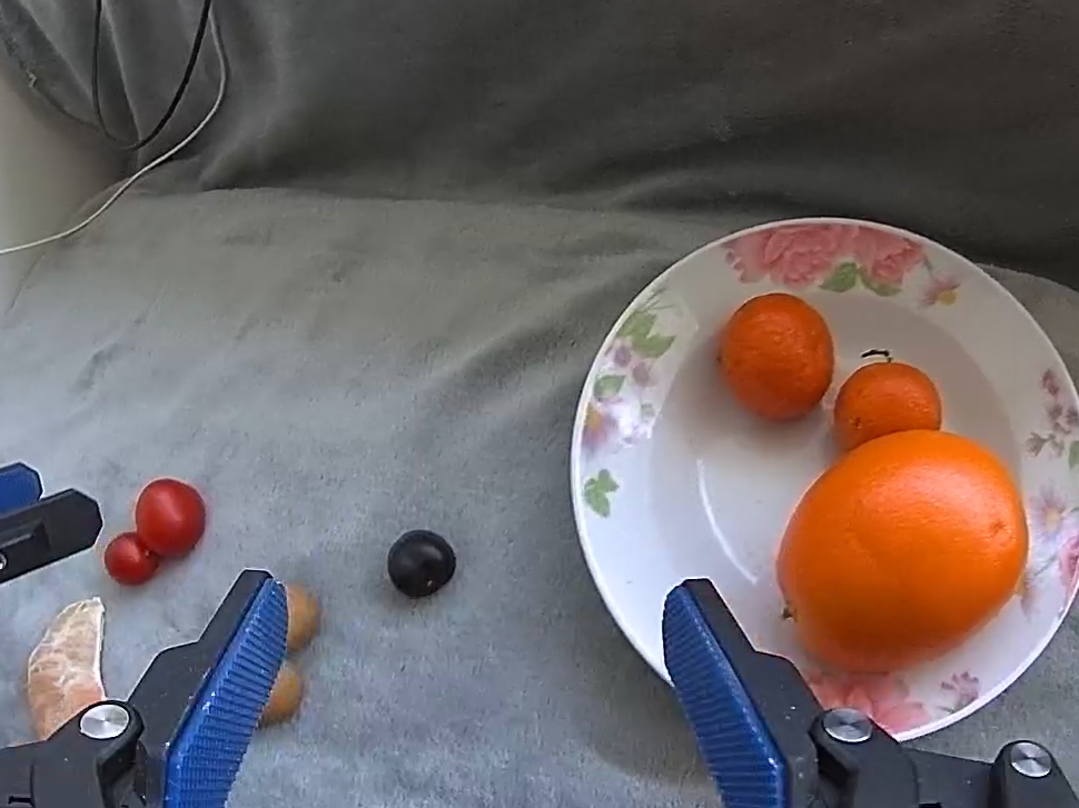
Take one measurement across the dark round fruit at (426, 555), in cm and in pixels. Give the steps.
Physical span: about 2.3 cm
Opposite edges: (396, 586), (443, 539)
Span in pixels = sqrt((443 - 396)^2 + (586 - 539)^2) = 66 px
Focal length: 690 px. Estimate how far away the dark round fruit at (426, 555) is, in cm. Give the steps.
Distance = focal length * physical span / span in pixels = 690 * 2.3 / 66 = 24.0 cm
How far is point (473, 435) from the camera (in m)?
0.259
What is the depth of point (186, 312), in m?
0.345
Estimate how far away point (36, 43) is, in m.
0.340
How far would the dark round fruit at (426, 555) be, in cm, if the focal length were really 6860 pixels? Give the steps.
Distance = focal length * physical span / span in pixels = 6860 * 2.3 / 66 = 239.1 cm
